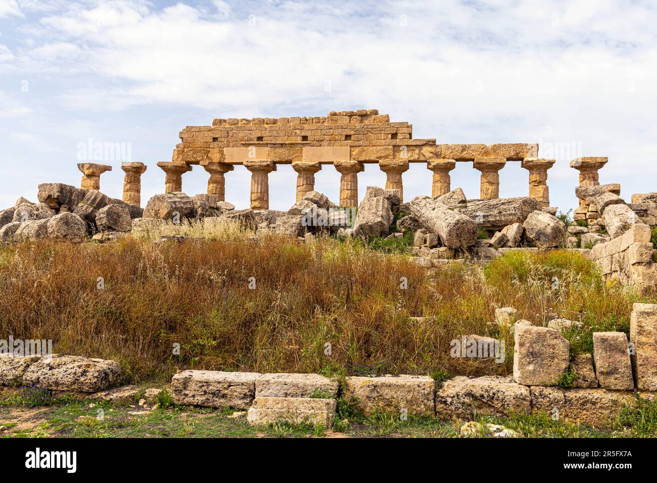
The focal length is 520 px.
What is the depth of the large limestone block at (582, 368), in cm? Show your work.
Endpoints: (584, 353), (584, 388)
True size ≈ 34.3 cm
Size in the image = 388 - 353 = 35 px
Distance = focal length * true size / size in the image = 520 * 34.3 / 35 = 509.6 cm
